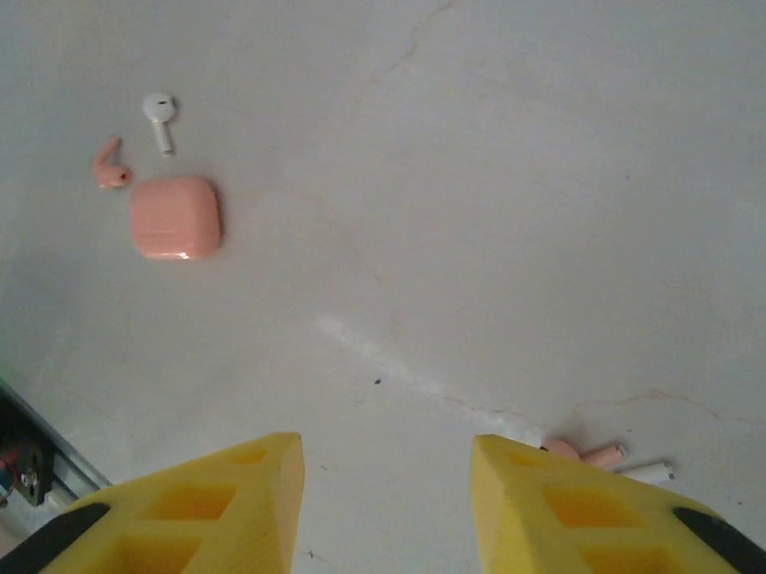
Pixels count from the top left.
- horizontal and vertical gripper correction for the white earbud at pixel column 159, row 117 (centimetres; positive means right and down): (-12.7, -4.0)
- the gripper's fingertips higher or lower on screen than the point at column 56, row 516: higher
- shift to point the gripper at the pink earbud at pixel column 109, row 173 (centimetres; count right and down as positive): (-16.7, -0.7)
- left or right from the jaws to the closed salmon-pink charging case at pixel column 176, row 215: left
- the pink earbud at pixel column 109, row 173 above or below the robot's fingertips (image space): above
